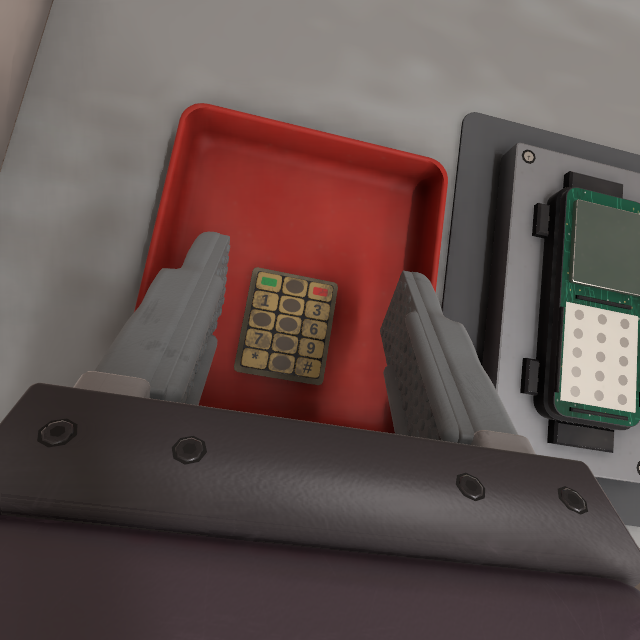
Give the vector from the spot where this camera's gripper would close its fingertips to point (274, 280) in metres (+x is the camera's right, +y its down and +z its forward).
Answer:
(-0.017, -0.005, 0.031)

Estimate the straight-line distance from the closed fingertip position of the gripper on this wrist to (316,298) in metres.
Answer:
0.03

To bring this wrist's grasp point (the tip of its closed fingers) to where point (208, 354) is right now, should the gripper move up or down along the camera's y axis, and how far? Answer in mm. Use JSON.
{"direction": "down", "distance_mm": 23}

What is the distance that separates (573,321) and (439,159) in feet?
0.34

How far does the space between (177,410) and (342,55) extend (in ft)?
0.72

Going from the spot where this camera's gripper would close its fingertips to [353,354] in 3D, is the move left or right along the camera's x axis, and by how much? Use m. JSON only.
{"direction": "right", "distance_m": 0.019}

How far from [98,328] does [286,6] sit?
0.617ft

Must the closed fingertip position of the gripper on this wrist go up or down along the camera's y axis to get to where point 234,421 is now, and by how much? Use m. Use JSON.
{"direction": "down", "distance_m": 0.028}

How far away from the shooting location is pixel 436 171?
19.1 cm

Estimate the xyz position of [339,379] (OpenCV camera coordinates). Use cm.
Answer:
(0.9, 2.7, 18.9)

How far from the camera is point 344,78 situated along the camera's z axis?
215mm

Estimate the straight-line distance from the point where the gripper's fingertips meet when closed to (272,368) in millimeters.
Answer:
45

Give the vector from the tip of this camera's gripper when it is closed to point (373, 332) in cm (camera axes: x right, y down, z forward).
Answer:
(2.8, 1.8, 4.1)

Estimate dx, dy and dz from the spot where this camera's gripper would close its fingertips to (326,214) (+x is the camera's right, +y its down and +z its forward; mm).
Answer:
(7, -38, 46)

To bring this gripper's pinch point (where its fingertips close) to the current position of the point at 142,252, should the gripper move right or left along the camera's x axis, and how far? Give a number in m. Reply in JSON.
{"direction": "left", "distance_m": 0.077}

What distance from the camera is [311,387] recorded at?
0.19 meters

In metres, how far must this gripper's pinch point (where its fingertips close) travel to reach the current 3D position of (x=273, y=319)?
0.04

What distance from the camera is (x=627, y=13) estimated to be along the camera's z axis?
25.2cm

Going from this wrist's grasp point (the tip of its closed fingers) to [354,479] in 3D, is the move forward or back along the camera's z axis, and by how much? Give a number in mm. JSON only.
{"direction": "back", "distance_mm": 92}

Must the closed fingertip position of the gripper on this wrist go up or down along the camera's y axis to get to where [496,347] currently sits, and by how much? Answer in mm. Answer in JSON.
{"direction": "down", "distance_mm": 25}
